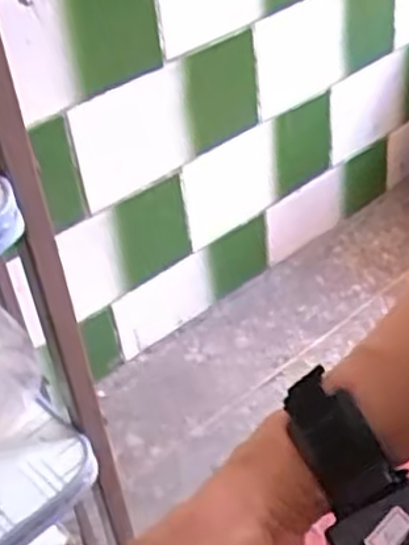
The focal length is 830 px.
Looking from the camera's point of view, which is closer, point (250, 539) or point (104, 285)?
point (250, 539)

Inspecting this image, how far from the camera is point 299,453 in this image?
405 millimetres

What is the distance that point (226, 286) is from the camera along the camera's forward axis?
3.005ft

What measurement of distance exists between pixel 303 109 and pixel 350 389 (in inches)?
20.40

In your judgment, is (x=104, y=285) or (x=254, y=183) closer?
(x=104, y=285)

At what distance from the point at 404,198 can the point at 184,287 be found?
37.2 cm

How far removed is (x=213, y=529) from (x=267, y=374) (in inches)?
18.60

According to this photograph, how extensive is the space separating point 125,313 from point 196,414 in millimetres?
121

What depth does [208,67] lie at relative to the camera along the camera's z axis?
0.748 metres

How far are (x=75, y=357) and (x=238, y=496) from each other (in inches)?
4.77

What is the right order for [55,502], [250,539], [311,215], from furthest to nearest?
[311,215], [55,502], [250,539]

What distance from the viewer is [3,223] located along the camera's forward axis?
34.5 cm

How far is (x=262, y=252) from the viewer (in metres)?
0.933

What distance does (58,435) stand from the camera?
482 millimetres

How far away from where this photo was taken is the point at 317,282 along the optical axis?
0.947 meters

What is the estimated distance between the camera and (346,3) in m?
0.832

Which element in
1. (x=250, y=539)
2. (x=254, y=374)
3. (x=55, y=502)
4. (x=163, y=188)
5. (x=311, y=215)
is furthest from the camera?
(x=311, y=215)

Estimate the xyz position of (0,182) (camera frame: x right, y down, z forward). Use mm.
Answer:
(-87, -38, 358)

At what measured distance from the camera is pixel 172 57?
708 millimetres

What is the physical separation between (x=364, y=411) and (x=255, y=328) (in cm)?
50.4

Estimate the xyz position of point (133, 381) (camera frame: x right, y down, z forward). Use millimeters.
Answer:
(-72, 110, 840)

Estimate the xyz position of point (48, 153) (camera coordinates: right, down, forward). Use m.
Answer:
(-0.127, -0.097, 0.682)
